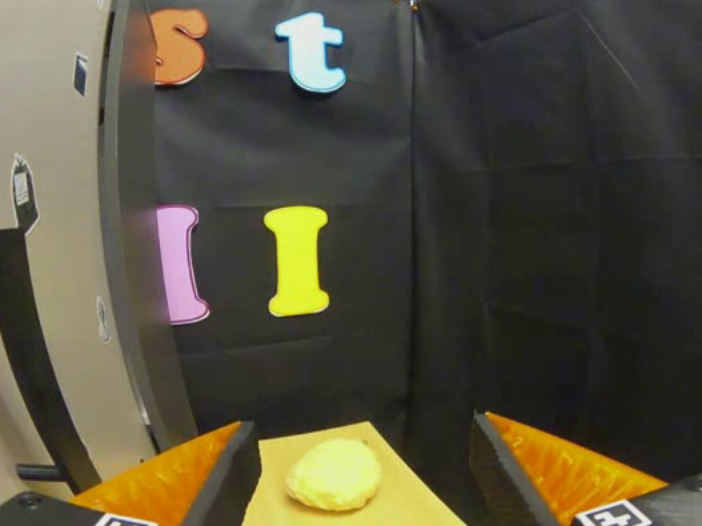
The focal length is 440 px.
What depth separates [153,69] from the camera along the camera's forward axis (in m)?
0.59

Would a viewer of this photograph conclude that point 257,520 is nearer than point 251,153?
Yes

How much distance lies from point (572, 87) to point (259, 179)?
69.3 centimetres

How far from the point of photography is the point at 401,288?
1124mm

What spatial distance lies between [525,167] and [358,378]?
750 mm

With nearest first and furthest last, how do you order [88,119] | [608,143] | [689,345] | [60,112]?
[60,112], [88,119], [689,345], [608,143]

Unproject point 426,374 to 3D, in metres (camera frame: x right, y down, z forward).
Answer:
(0.200, 0.340, 1.087)

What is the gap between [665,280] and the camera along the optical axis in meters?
0.49

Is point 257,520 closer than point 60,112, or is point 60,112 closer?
point 60,112

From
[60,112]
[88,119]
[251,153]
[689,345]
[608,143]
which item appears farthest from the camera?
[251,153]

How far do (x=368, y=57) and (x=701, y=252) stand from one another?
929mm

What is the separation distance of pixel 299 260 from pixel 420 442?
27.14 inches

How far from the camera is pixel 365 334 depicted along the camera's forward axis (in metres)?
1.11

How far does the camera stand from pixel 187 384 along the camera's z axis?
958 millimetres

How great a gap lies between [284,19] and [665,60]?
86.9cm

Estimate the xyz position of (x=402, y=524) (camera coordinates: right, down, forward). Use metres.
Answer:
(0.082, 0.486, 0.571)

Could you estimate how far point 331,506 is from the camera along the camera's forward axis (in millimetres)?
603

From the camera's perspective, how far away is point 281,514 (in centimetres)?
62.0

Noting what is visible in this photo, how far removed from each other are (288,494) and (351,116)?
38.09 inches

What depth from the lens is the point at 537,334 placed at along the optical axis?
0.73m

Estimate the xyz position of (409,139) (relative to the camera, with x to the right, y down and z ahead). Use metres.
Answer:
(0.155, -0.369, 1.073)

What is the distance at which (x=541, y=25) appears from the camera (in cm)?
61.4
